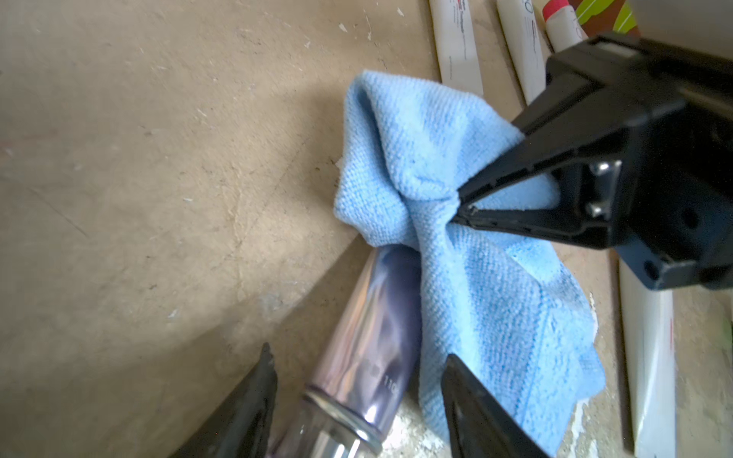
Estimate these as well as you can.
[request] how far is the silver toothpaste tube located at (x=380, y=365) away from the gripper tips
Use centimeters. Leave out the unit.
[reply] 0.7
